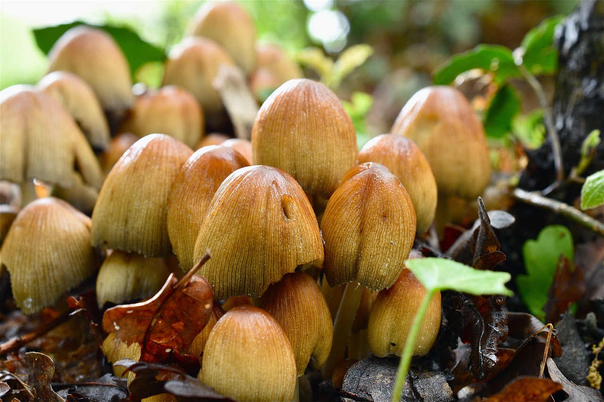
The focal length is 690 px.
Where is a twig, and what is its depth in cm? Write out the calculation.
Position in the image: (549, 127)
Edge pixels: (523, 66), (560, 184)
Apparent size = sqrt((560 - 523)**2 + (184 - 66)**2) = 124 px
Actual size ~ 4.0 cm
Distance = focal length * actual size / apparent size = 690 * 4.0 / 124 = 22.3 cm
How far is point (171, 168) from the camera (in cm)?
16.6
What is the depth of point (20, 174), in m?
0.194
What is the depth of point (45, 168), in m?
0.196
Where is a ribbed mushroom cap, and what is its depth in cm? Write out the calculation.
Position in the image: (257, 232)
Edge pixels: (215, 298), (292, 177)
Apparent size = sqrt((292 - 215)**2 + (298 - 177)**2) = 143 px
Actual size ~ 2.9 cm
Distance = focal length * actual size / apparent size = 690 * 2.9 / 143 = 14.0 cm
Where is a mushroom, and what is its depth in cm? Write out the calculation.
Position in the image: (364, 242)
Edge pixels: (330, 376), (382, 166)
Apparent size = sqrt((382 - 330)**2 + (376 - 166)**2) = 216 px
Actual size ~ 4.6 cm
Distance = focal length * actual size / apparent size = 690 * 4.6 / 216 = 14.7 cm
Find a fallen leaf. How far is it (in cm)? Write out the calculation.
Position in the image: (164, 317)
Edge pixels: (116, 343), (211, 291)
Apparent size = sqrt((211 - 116)**2 + (343 - 291)**2) = 108 px
Actual size ~ 2.2 cm
Distance = focal length * actual size / apparent size = 690 * 2.2 / 108 = 14.1 cm
